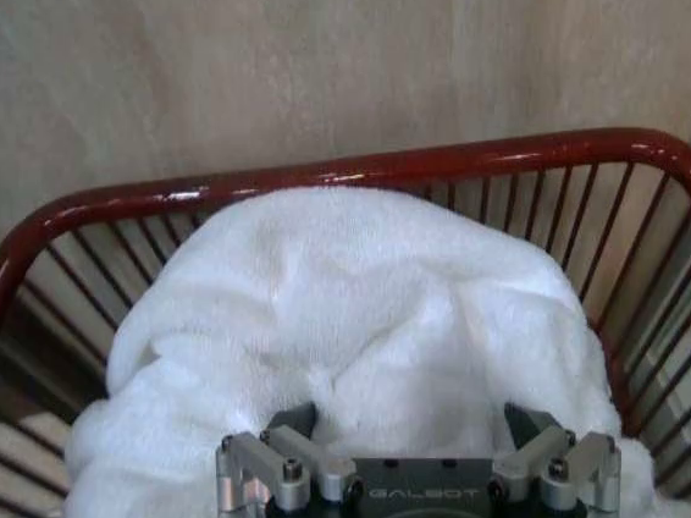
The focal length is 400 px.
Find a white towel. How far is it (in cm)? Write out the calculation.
Pixel: (371, 304)
Edges: (71, 440), (564, 276)
Size in the image = √((564 - 71)² + (440 - 276)²) = 520 px
Real size ≈ 26.7 cm
Distance from the camera = focal length · real size / size in the image = 400 · 26.7 / 520 = 20.5 cm
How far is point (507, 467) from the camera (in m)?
0.127
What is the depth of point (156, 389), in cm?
20.4
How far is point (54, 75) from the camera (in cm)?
19.4
